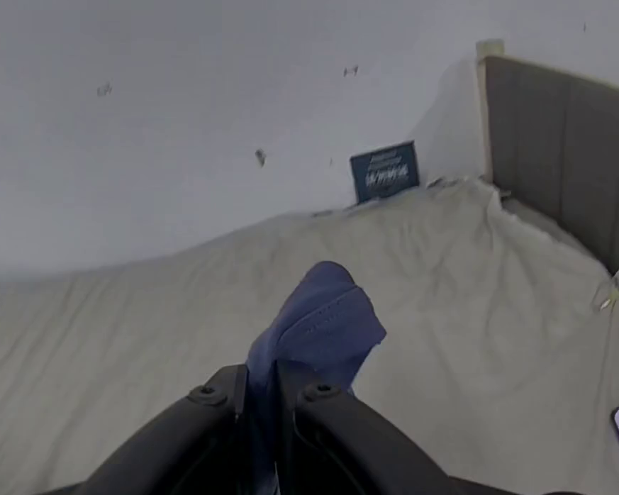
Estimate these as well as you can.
Operator: Next: the spot at x=319, y=98 or the spot at x=401, y=444, which is closer to the camera?
Robot: the spot at x=401, y=444
Operator: Checking: how far is the spot at x=266, y=69 from my camera right now in millimeters?
Robot: approx. 887 mm
Operator: How far back from the lens is the spot at x=76, y=297 in millimeters?
Robot: approx. 933 mm
